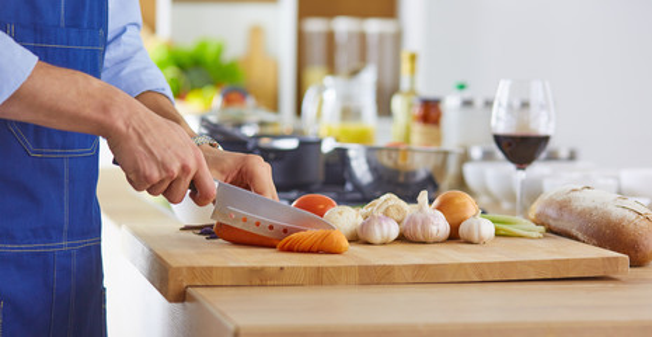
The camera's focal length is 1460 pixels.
Query: What depth would a depth sensor at the camera report for the sliced carrot at pixel <316, 242>? Reply in plain English.
Result: From the lens, the sliced carrot at pixel <316, 242> is about 1.95 meters away.
Query: What distance separates the kitchen knife from the camera? Reply in plain English.
Result: The kitchen knife sits 2.00 meters from the camera.
Query: Camera-to-glass bottle at pixel <404, 98> range? Reply in plain English.
Result: The camera sees the glass bottle at pixel <404, 98> at a depth of 3.47 meters.
